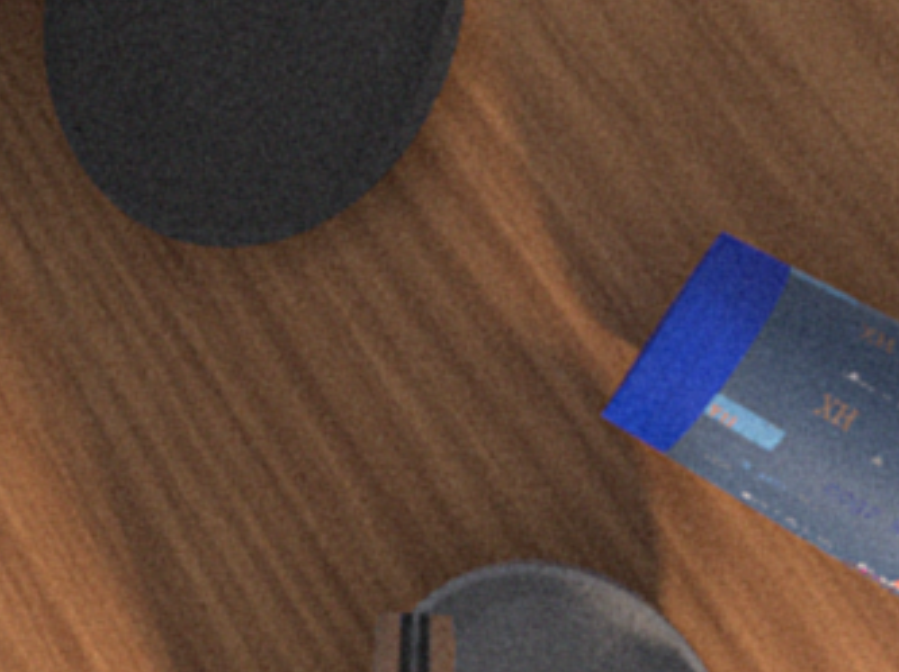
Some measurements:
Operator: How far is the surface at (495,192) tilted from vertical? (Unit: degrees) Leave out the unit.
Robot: 90
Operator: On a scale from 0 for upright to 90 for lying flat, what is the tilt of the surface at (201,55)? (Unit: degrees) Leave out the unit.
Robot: 90
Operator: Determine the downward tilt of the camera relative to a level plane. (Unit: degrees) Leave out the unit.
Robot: 76
